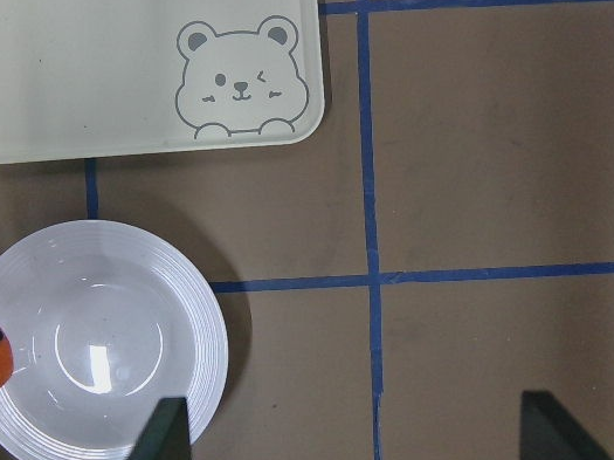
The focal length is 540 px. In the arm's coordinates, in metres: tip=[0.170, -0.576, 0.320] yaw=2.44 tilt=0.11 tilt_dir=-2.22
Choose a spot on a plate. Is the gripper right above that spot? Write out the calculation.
Plate: at (110, 320)
Going straight down, the gripper lands at: (328, 282)
Gap right in the image ≈ -0.193 m
Gap up in the image ≈ -0.030 m
Image right, in the arm's axes = (cos(yaw), sin(yaw)) = (cos(2.44), sin(2.44)) = (-0.764, 0.645)
Image up, in the arm's axes = (-sin(yaw), cos(yaw)) = (-0.645, -0.764)
Move = gap right * image right + gap up * image up = -0.193 * (-0.764, 0.645) + (-0.030) * (-0.645, -0.764) = (0.167, -0.102) m
Goal = tip + move = (0.170, -0.576) + (0.167, -0.102) = (0.337, -0.678) m
Length of the move = sqrt(0.167^2 + (-0.102)^2) = 0.196 m
Lined up (within 0.02 m)? 0.196 >= 0.02, so no
